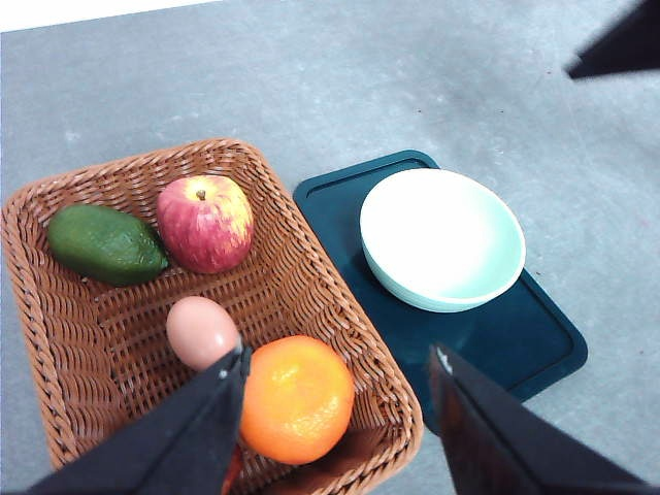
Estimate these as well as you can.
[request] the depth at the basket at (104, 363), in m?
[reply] 0.328 metres
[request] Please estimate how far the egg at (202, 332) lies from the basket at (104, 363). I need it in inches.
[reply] 3.0 inches
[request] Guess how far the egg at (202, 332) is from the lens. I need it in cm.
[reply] 31.6 centimetres
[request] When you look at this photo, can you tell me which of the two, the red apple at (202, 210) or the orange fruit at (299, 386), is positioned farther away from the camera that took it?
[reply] The red apple
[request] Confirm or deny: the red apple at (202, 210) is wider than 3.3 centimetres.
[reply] Yep
